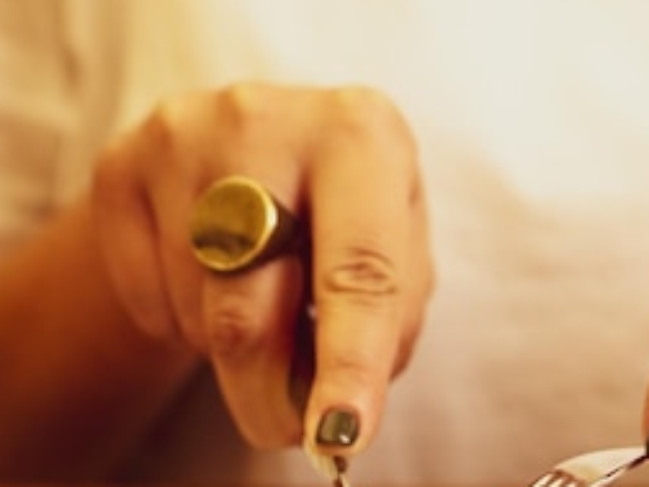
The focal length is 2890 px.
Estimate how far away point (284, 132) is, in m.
0.698
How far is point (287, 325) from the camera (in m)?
0.689
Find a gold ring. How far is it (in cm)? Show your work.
Location: (240, 225)
Edge pixels: (191, 230), (297, 222)
Size in the image = √((297 − 191)² + (230 − 222)²) = 106 px
Real size ≈ 2.5 cm
Depth = focal length × real size ÷ size in the image = 2890 × 2.5 ÷ 106 = 68.2 cm
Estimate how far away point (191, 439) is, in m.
0.902
